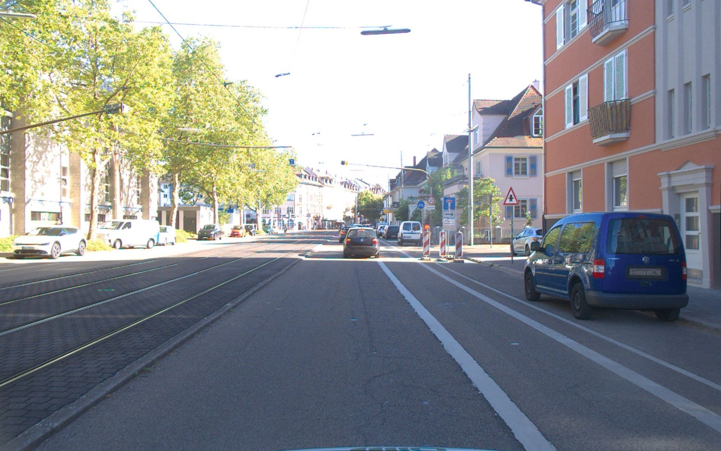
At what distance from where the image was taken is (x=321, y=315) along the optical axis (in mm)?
10181

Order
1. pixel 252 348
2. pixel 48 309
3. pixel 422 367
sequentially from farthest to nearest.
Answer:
pixel 48 309 → pixel 252 348 → pixel 422 367

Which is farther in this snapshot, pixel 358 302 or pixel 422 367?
pixel 358 302

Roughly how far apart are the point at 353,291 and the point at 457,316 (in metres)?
4.30

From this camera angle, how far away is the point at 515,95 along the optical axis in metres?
53.1

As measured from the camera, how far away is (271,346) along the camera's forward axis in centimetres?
777

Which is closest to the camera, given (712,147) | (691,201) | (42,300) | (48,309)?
(48,309)

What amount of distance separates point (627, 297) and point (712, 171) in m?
6.02

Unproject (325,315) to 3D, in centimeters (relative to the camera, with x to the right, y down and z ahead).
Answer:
(-70, 152, 1027)

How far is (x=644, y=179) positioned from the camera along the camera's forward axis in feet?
56.9

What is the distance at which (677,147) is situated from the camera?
1557 centimetres

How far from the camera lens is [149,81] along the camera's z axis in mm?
32199

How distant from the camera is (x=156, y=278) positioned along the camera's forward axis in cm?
1600

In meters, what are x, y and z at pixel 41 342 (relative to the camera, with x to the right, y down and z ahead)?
(-3.98, 1.41, 7.44)

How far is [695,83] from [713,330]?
7.51 meters

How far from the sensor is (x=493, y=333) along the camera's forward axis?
876 centimetres

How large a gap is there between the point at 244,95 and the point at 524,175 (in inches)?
956

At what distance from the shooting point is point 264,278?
16.5 meters

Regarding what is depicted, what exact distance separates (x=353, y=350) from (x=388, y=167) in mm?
38131

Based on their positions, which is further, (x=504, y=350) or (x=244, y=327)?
(x=244, y=327)

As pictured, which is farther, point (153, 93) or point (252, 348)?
point (153, 93)

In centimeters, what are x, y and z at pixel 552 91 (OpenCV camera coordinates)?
(766, -508, 2490)

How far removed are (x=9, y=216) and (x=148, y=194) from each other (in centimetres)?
2323
